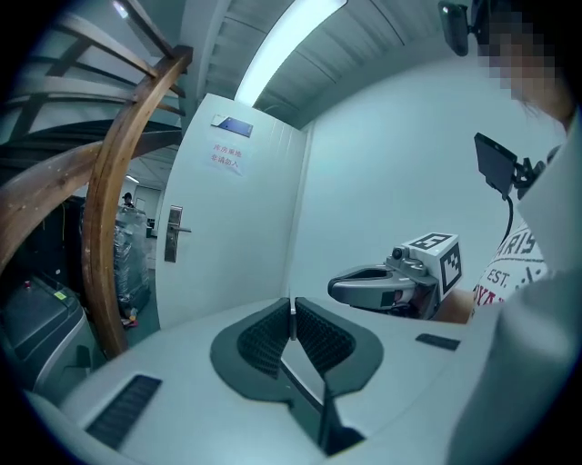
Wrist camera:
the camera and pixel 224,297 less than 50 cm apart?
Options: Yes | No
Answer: No
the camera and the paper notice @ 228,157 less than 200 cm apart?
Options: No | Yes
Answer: Yes
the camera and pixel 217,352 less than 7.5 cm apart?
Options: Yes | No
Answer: Yes
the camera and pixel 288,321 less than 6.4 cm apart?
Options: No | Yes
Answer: No
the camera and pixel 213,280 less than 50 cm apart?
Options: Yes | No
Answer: No
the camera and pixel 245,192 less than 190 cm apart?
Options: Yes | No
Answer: Yes
